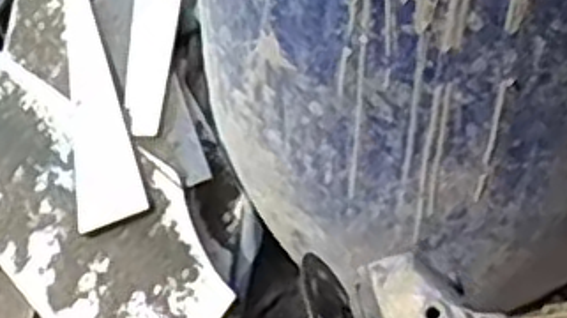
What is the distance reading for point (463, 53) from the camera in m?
0.732

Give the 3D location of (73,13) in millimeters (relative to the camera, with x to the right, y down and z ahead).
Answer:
(-236, -164, 1148)

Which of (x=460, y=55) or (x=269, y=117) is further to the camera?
(x=269, y=117)

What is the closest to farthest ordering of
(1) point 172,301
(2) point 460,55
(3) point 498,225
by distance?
1. (2) point 460,55
2. (3) point 498,225
3. (1) point 172,301

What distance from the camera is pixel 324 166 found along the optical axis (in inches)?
33.97

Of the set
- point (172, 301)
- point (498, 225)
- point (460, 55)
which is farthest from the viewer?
point (172, 301)

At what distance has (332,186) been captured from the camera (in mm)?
871

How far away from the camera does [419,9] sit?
71.6 cm

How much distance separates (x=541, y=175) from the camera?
2.690 ft

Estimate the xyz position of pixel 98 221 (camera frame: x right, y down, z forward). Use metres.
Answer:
(-0.185, 0.063, 1.021)

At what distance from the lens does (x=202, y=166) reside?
1.036 metres

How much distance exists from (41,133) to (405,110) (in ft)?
1.513

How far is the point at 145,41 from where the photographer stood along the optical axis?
1097 millimetres

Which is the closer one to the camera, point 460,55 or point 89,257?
point 460,55

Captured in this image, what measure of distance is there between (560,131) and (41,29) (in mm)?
626

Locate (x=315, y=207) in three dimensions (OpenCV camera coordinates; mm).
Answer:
(29, 43, 906)

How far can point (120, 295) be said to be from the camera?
986 mm

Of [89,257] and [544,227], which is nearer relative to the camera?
[544,227]

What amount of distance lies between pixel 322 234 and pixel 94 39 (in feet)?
1.204

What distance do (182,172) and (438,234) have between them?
0.295 m

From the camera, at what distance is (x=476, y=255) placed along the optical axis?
877 millimetres

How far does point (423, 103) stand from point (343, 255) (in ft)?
0.699

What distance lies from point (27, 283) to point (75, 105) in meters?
0.195
